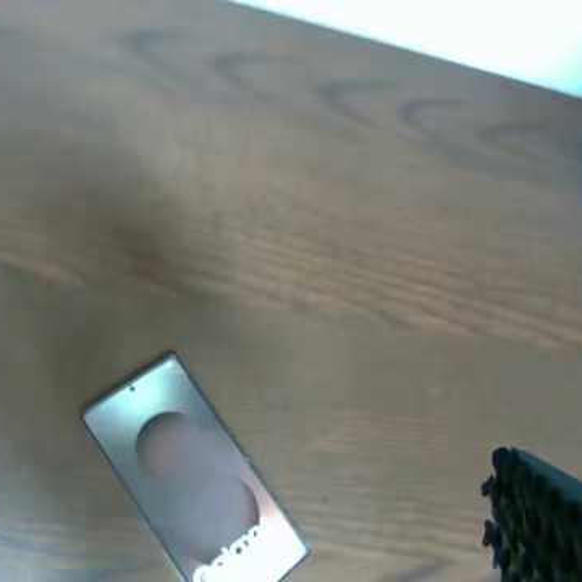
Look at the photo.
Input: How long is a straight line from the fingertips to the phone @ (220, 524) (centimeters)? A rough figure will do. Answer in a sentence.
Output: The straight-line distance between the gripper tips and the phone @ (220, 524) is 27 cm.
